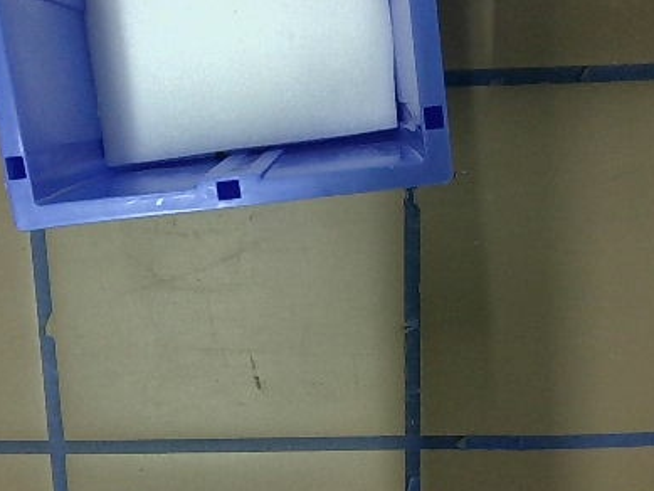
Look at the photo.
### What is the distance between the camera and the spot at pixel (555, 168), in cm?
48.3

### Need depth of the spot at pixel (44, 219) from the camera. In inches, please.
14.0

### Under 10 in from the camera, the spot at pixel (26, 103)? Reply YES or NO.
NO

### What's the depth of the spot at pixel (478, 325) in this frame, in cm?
50.5

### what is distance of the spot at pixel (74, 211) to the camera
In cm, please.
35.4

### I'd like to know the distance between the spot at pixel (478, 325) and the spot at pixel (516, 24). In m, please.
0.189

